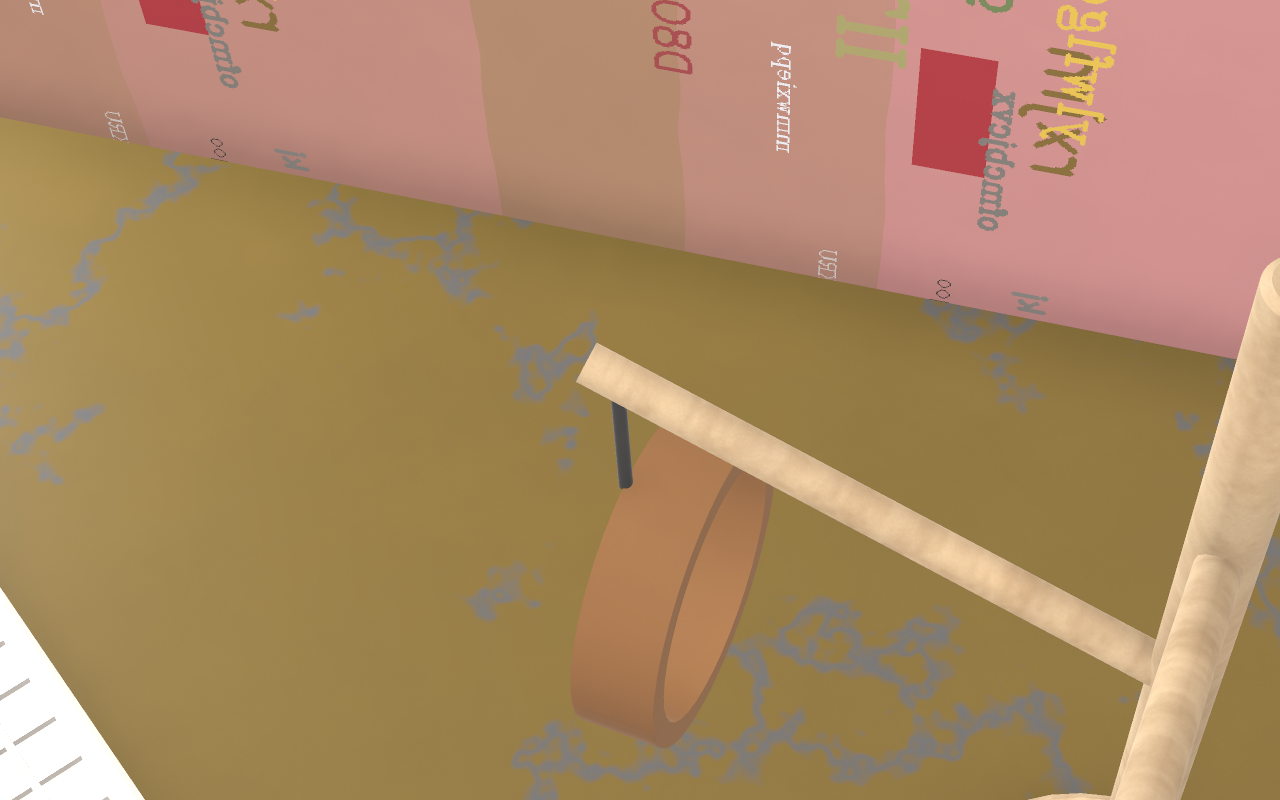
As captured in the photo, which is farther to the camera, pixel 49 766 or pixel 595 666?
pixel 49 766

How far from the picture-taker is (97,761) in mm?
756

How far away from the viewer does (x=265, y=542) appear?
82.2cm

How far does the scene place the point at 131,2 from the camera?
86.9cm

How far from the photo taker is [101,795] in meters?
0.745

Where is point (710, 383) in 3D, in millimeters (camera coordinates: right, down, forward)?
(27, -6, 856)

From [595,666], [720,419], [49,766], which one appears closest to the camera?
[720,419]

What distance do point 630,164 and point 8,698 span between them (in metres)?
0.303

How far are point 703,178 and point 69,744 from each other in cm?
31.3

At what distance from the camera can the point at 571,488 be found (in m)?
0.830

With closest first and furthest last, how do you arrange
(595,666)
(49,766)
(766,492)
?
(595,666)
(766,492)
(49,766)

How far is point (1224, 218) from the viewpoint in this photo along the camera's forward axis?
79.2 cm

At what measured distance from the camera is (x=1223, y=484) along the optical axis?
18.64 inches

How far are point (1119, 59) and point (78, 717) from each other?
1.374 ft

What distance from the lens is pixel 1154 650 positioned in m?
0.544

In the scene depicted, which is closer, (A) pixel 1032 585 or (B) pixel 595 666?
(A) pixel 1032 585

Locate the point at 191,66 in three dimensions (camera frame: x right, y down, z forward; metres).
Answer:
(-0.179, -0.133, 0.890)

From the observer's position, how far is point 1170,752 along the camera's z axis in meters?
0.429

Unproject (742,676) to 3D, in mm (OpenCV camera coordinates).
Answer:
(36, 97, 780)

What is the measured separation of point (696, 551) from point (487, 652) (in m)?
0.227

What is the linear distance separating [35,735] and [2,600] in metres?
0.058

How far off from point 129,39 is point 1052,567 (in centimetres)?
41.6
